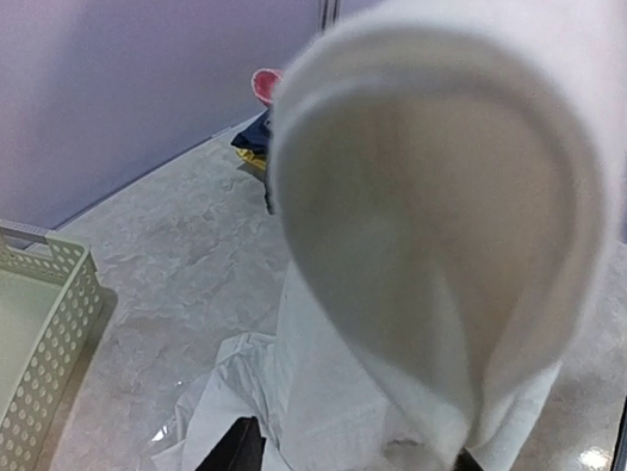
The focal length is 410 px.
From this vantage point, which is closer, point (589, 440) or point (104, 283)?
point (589, 440)

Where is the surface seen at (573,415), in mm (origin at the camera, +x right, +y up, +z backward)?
(269, -191, -335)

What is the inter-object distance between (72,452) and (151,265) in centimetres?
23.1

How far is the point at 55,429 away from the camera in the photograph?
30.0 cm

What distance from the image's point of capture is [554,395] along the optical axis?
0.353 metres

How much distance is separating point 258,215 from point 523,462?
42.0 centimetres

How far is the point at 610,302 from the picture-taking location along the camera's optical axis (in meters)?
0.445

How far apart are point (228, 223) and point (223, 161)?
14.1cm

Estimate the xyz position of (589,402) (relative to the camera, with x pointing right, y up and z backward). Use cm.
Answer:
(29.7, -18.5, -34.4)

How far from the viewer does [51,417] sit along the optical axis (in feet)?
0.994

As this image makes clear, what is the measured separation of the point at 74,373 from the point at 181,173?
0.329 m

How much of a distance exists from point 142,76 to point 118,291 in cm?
29.2

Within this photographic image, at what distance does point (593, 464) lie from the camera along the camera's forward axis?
29.4 centimetres

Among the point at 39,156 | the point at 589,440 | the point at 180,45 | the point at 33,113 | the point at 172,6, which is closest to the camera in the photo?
the point at 589,440

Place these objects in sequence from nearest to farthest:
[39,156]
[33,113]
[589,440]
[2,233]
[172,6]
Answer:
[589,440] → [2,233] → [33,113] → [39,156] → [172,6]

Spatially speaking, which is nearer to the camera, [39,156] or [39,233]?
[39,233]

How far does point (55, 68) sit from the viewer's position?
1.283 ft

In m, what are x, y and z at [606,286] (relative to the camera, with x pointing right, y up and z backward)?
(0.411, -0.075, -0.466)

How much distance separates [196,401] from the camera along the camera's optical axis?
341 millimetres

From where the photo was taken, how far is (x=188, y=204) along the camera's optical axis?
1.736ft

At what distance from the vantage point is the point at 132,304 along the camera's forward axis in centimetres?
41.0

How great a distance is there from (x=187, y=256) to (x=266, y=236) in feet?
0.326
